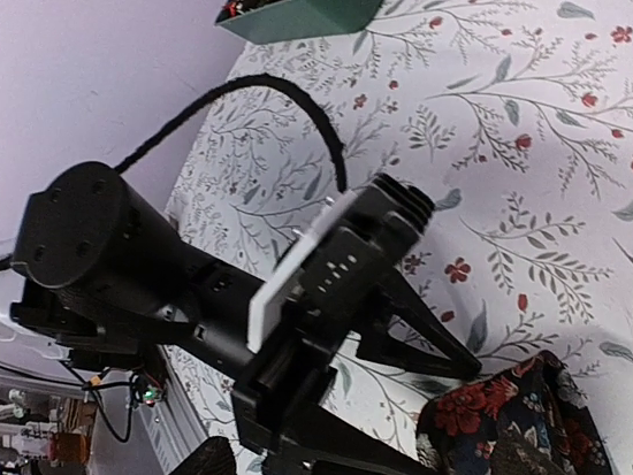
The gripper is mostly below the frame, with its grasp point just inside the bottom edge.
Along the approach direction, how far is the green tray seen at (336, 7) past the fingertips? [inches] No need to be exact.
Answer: 14
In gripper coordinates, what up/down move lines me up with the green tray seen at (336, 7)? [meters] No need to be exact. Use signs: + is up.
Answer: 0.17
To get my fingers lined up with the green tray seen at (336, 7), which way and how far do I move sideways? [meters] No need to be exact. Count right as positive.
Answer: -0.02
